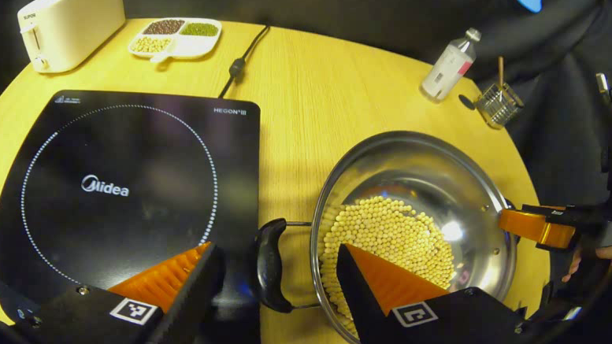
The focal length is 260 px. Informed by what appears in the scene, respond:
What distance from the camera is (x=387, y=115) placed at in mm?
380

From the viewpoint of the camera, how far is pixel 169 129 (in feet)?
0.655

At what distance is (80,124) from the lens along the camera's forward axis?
0.165 metres

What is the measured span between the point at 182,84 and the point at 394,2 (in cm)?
44.2

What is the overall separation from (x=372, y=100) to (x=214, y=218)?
0.325m

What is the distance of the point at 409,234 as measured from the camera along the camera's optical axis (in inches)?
10.37

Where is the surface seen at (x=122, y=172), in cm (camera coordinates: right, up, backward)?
(-14.6, -0.5, -16.4)

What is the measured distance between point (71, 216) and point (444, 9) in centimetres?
70.0

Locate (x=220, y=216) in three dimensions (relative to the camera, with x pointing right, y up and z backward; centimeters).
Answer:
(-6.3, -3.8, -17.7)

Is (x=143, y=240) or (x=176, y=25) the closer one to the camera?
(x=143, y=240)

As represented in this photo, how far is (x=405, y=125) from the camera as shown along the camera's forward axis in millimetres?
380

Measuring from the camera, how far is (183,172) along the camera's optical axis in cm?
18.5

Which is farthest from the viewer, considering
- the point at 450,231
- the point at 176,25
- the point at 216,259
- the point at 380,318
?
the point at 176,25

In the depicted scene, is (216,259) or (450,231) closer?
(216,259)

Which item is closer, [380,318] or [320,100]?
[380,318]

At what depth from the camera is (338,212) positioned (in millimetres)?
251

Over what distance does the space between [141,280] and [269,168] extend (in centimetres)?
19.9

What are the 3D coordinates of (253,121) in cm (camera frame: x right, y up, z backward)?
(-5.1, 5.5, -23.6)

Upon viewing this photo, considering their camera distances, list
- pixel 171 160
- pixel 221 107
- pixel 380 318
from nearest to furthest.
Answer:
pixel 380 318 → pixel 171 160 → pixel 221 107

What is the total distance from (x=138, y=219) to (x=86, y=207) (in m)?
0.049

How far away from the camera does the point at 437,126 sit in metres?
0.407

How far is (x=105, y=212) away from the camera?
144 mm

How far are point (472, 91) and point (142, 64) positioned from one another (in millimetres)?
748
